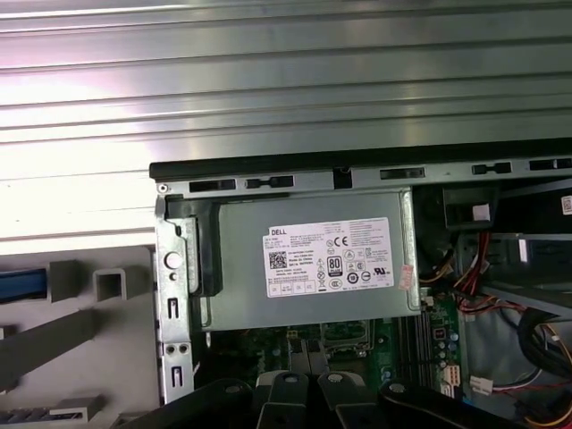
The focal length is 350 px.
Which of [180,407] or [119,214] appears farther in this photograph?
[119,214]

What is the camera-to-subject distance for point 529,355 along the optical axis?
1.072ft

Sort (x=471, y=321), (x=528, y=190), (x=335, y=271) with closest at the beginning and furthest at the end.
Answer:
(x=335, y=271) < (x=528, y=190) < (x=471, y=321)

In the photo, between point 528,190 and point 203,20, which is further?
point 203,20

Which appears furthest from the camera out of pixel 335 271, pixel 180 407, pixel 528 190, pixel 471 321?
pixel 471 321

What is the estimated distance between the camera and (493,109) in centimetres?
38.7

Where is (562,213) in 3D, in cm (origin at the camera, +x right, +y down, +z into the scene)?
(18.9, -0.4, 23.9)

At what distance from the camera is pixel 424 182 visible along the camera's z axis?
210 mm

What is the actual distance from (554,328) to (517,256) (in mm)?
79

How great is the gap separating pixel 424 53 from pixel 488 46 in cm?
7.4

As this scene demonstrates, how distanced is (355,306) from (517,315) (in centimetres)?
26.2

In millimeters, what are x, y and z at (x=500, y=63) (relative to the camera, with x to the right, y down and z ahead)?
(238, -173, 389)

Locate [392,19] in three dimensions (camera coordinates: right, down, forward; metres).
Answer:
(0.118, -0.222, 0.388)

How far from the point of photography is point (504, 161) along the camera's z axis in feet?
0.693

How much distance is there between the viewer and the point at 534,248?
0.365 metres

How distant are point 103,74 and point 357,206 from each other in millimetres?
327

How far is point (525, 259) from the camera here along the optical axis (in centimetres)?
36.7

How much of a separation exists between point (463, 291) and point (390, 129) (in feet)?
0.598

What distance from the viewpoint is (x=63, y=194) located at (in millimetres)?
373

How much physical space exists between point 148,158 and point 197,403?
12.85 inches

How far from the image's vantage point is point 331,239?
0.216 meters

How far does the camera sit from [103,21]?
381 mm
